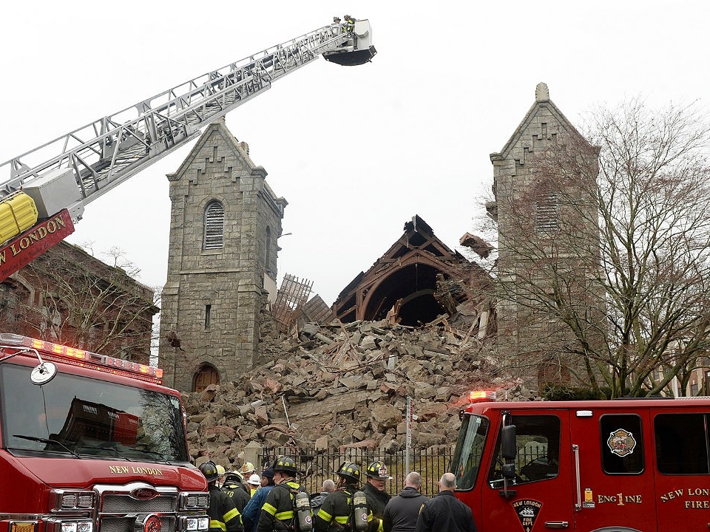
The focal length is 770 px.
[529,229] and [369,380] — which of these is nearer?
[529,229]

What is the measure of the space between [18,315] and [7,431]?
18.5 meters

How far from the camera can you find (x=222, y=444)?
25.5m

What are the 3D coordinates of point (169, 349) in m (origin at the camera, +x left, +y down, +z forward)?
(8.57, 3.88, 35.78)

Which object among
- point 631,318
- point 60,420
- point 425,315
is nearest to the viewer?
point 60,420

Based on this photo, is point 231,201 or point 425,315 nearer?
point 231,201

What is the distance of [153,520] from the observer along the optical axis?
6389mm

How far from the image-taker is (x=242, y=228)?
37.3m

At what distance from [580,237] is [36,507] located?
14.2m

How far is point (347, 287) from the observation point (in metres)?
44.3

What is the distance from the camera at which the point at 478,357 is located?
2634 centimetres

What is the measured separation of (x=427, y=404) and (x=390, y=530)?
56.9ft

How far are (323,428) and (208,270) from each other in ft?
46.3

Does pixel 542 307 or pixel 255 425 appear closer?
pixel 542 307

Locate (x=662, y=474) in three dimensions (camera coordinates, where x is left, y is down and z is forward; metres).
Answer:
(-3.22, 2.19, 8.10)

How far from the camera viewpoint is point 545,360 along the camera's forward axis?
17390 mm

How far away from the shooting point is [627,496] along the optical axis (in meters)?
8.02

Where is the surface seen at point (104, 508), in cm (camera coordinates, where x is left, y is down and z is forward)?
(197, 191, 610)

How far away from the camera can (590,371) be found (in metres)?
16.8

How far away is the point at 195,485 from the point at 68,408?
137 cm

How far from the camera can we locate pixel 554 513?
26.4 feet

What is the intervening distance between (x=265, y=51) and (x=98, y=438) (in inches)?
640

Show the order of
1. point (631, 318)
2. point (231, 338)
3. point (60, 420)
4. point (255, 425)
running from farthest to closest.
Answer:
point (231, 338)
point (255, 425)
point (631, 318)
point (60, 420)
